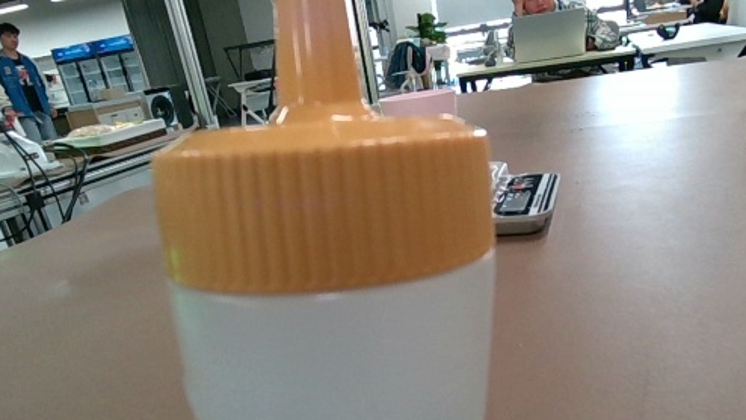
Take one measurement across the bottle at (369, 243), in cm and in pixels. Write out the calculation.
True size ~ 4.7 cm
Endpoints: (162, 245), (495, 242)
Size in pixels = sqrt((495 - 162)**2 + (245 - 242)**2) = 333 px
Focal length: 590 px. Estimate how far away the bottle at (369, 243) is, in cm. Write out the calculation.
Distance = focal length * true size / size in pixels = 590 * 4.7 / 333 = 8.3 cm
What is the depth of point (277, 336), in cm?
7.5
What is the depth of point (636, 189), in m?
0.586
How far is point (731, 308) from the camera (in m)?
0.337
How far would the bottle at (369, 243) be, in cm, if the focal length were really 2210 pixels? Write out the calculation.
Distance = focal length * true size / size in pixels = 2210 * 4.7 / 333 = 31.2 cm
